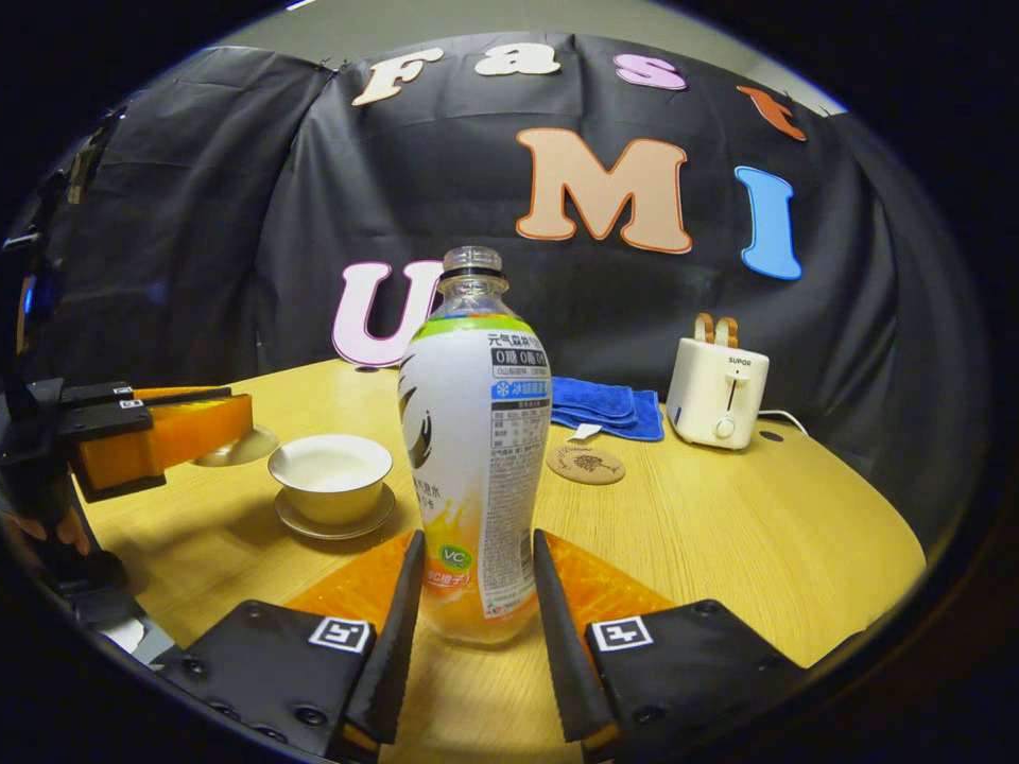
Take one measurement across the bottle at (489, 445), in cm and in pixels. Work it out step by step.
Real size ~ 4.6 cm
Edges: (404, 441), (544, 448)
Size in the image = sqrt((544 - 404)**2 + (448 - 441)**2) = 140 px
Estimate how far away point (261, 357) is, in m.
0.836
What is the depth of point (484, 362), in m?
0.097
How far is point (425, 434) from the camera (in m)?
0.104
